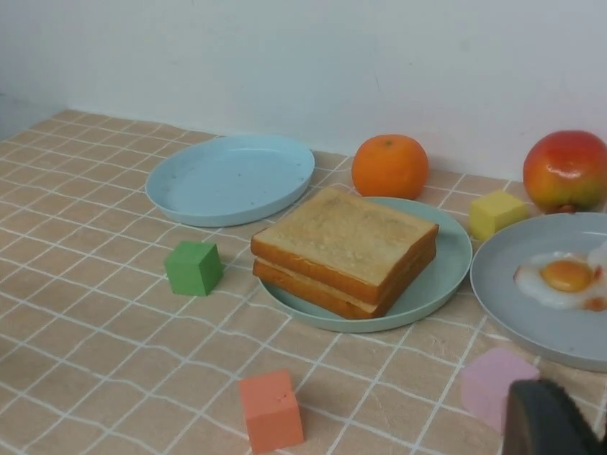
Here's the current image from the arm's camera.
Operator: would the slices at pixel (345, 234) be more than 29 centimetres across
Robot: Nope.
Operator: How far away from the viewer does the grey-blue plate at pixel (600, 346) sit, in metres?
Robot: 0.469 metres.
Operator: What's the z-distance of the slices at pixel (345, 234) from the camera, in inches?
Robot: 21.0 inches.
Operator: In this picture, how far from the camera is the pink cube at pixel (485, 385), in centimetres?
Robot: 41.1 centimetres.
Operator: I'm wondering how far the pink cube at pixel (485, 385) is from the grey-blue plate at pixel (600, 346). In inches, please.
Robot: 4.5 inches.
